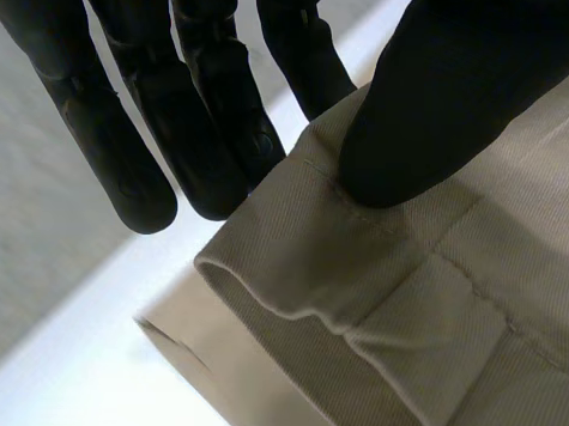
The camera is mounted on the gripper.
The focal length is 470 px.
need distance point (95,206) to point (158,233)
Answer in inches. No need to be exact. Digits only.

4

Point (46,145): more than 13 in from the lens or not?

Yes

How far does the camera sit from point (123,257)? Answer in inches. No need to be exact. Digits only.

23

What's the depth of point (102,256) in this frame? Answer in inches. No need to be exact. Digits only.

24

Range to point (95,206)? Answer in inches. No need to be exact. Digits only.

24

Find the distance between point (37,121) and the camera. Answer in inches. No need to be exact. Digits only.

22

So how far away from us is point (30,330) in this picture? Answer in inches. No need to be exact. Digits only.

23

